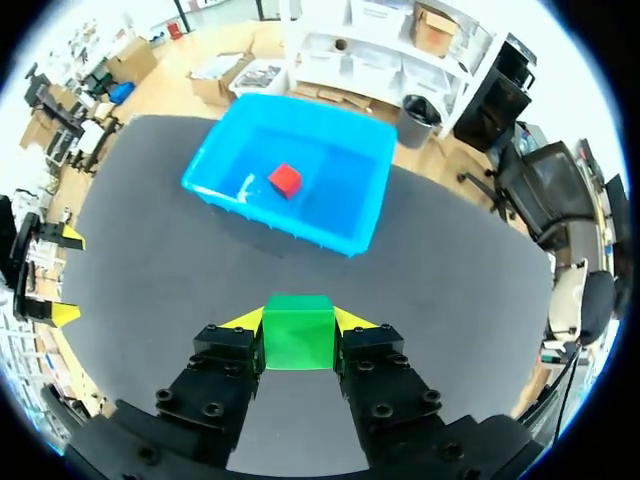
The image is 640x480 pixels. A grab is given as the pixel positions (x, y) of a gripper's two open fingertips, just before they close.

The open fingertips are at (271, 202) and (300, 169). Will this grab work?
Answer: Yes

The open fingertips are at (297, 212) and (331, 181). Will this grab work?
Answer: No

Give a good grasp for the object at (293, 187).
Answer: [[267, 179], [307, 194]]

